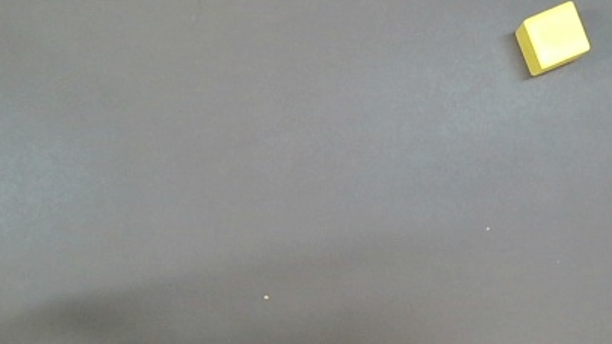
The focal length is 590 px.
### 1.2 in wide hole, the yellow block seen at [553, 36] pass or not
No.

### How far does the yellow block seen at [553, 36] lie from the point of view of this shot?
0.547 m.

